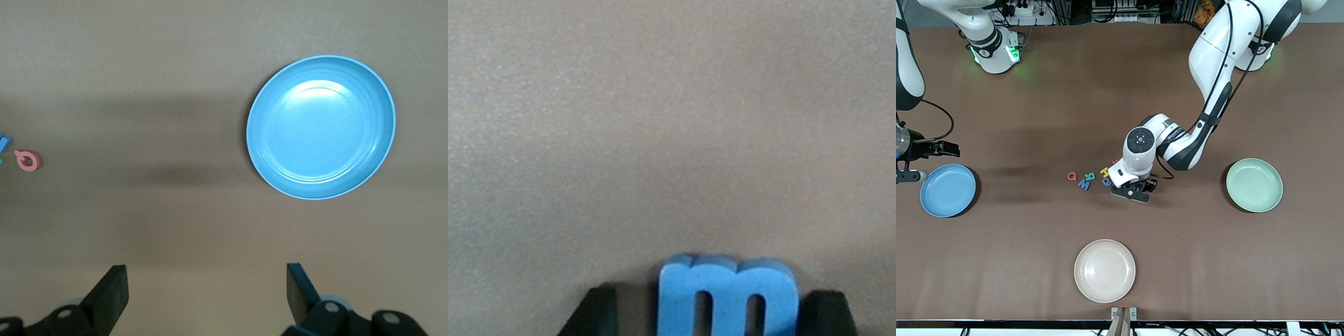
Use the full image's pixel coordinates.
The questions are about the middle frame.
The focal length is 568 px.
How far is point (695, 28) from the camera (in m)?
0.150
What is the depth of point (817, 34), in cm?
15.0
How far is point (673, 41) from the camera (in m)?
0.150
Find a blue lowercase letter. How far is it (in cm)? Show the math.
Position in the image: (725, 306)
Edge pixels: (657, 302), (799, 310)
Size in pixels = √((799 - 657)² + (310 - 302)²) = 142 px
Actual size ≈ 3.7 cm
Depth = focal length · actual size / size in pixels = 568 · 3.7 / 142 = 14.8 cm
